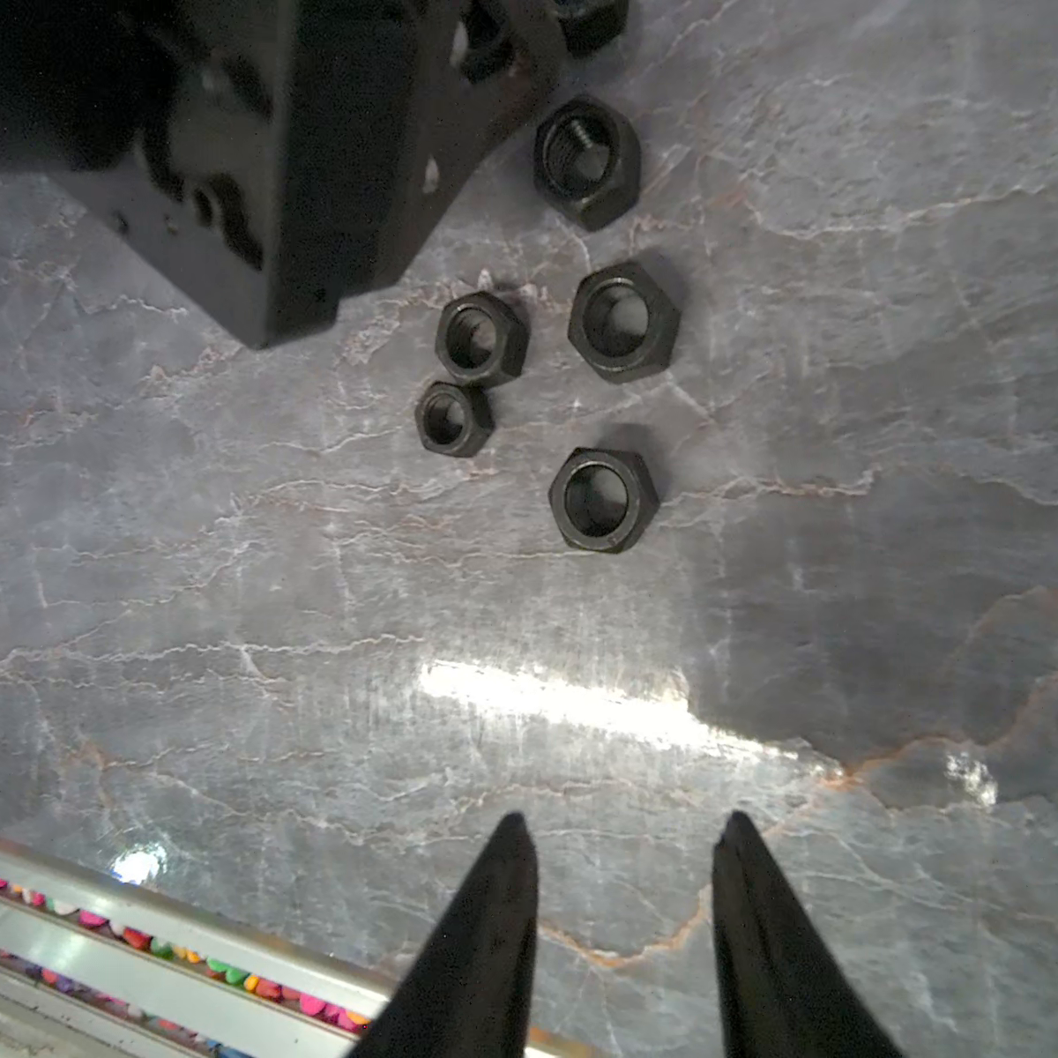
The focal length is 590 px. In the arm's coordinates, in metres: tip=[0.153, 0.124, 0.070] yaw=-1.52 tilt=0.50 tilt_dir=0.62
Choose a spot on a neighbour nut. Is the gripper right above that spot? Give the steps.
Neighbour nut: at (482, 332)
Spot straight below the gripper: (683, 719)
Error right in the image: about -0.055 m
Error up in the image: about 0.094 m
Image right, in the arm's axes = (cos(yaw), sin(yaw)) = (cos(-1.52), sin(-1.52)) = (0.051, -0.999)
Image up, in the arm's axes = (-sin(yaw), cos(yaw)) = (0.999, 0.051)
Move = error right * image right + error up * image up = -0.055 * (0.051, -0.999) + 0.094 * (0.999, 0.051) = (0.091, 0.060) m
Target = tip + move = (0.153, 0.124) + (0.091, 0.060) = (0.244, 0.184) m
Length of the move = sqrt(0.091^2 + 0.060^2) = 0.109 m
Lined up (within 0.02 m)? 0.109 >= 0.02, so no
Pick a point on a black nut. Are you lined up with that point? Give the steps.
Black nut: at (623, 339)
Spot straight below the gripper: (683, 719)
Error right in the image: about -0.015 m
Error up in the image: about 0.090 m
Image right, in the arm's axes = (cos(yaw), sin(yaw)) = (cos(-1.52), sin(-1.52)) = (0.051, -0.999)
Image up, in the arm's axes = (-sin(yaw), cos(yaw)) = (0.999, 0.051)
Move = error right * image right + error up * image up = -0.015 * (0.051, -0.999) + 0.090 * (0.999, 0.051) = (0.089, 0.020) m
Target = tip + move = (0.153, 0.124) + (0.089, 0.020) = (0.242, 0.144) m
Length of the move = sqrt(0.089^2 + 0.020^2) = 0.091 m
Lined up (within 0.02 m)? 0.091 >= 0.02, so no
